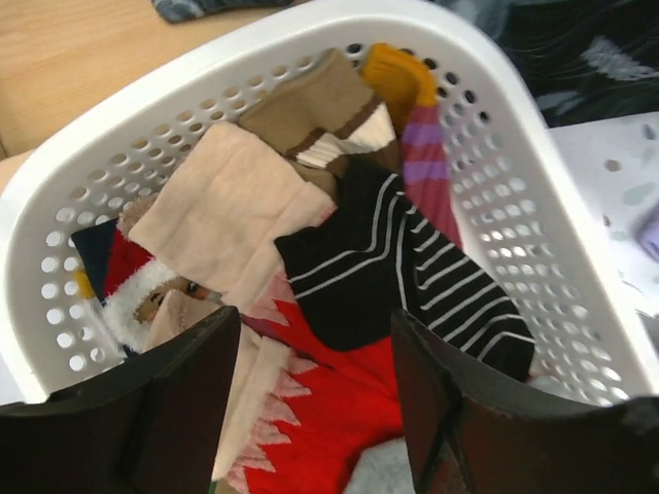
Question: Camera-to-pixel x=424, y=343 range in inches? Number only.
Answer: 4.1

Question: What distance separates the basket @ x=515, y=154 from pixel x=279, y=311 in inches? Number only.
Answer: 5.2

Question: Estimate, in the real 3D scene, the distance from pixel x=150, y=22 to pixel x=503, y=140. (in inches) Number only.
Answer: 8.2

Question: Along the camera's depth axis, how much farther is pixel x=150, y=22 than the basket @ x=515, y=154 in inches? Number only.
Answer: 2.1

